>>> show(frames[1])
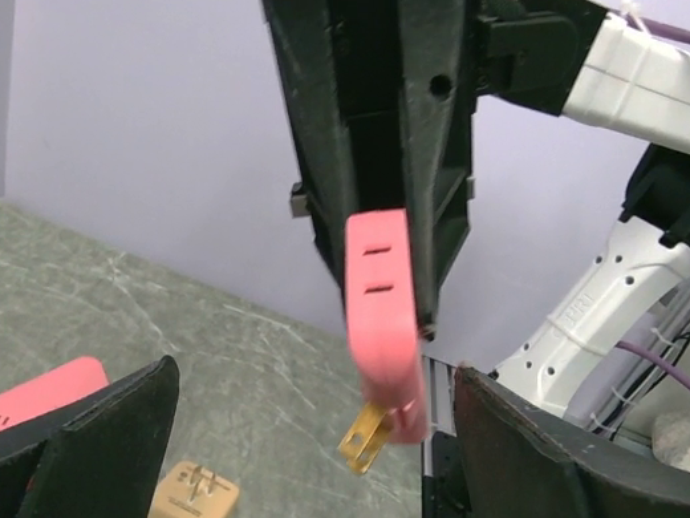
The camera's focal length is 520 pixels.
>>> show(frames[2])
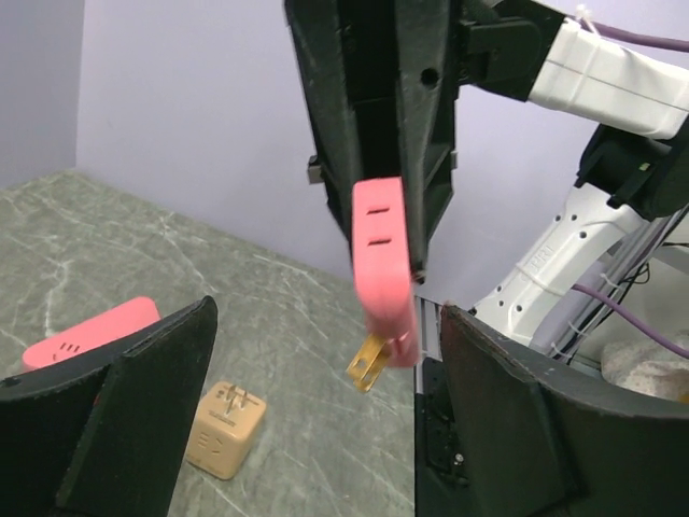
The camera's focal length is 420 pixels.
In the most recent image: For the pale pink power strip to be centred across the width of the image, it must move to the right.
